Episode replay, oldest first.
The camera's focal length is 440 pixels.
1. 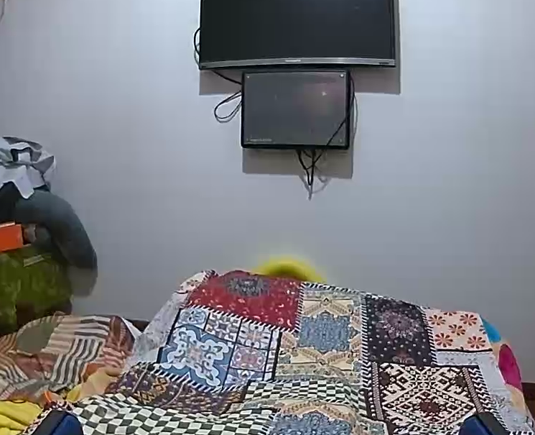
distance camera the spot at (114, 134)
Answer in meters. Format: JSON {"value_m": 1.81}
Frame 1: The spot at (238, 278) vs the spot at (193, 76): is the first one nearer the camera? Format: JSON {"value": true}
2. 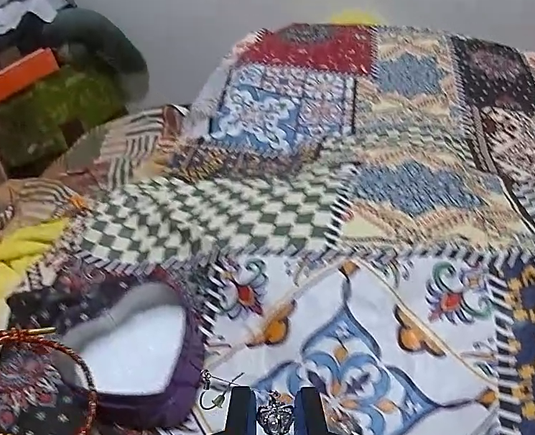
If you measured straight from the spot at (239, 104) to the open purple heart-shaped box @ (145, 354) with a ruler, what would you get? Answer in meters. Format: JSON {"value_m": 0.49}
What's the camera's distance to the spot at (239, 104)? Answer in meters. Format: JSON {"value_m": 0.67}
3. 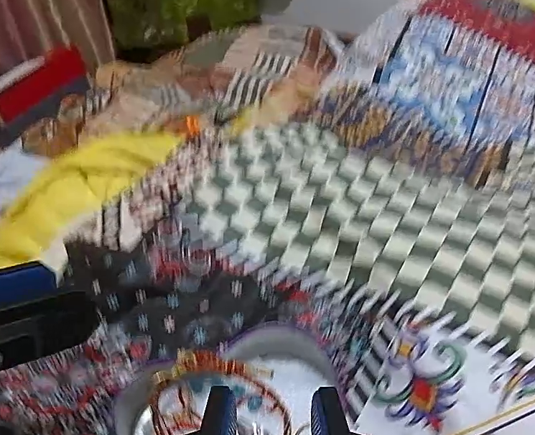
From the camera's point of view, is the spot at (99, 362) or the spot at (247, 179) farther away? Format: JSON {"value": "spot at (247, 179)"}
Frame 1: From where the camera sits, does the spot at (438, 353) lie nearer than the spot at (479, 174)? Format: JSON {"value": true}
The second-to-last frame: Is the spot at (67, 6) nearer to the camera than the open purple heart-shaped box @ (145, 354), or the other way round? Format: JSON {"value": "open purple heart-shaped box @ (145, 354)"}
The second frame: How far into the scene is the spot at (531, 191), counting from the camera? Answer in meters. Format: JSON {"value_m": 0.43}
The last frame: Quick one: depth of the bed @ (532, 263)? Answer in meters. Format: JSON {"value_m": 0.22}
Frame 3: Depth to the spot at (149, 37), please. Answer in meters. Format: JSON {"value_m": 1.52}
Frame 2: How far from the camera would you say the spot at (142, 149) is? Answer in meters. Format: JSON {"value_m": 1.11}
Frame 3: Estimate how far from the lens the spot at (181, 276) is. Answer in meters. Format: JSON {"value_m": 0.26}
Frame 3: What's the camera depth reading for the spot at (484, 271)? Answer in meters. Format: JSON {"value_m": 0.22}
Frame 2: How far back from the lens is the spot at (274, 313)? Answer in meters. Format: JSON {"value_m": 0.28}
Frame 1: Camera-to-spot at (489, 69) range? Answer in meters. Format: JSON {"value_m": 1.46}
